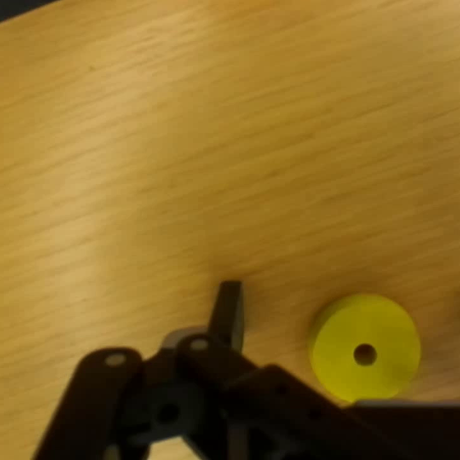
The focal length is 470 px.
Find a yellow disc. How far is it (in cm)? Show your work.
Location: (367, 333)
Endpoints: (308, 353), (419, 340)
Size in pixels = sqrt((419 - 308)^2 + (353 - 340)^2) = 112 px
True size ≈ 3.6 cm
Depth = focal length * true size / size in pixels = 470 * 3.6 / 112 = 15.1 cm
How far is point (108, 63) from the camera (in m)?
0.148
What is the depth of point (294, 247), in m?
0.158
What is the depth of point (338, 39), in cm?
14.8
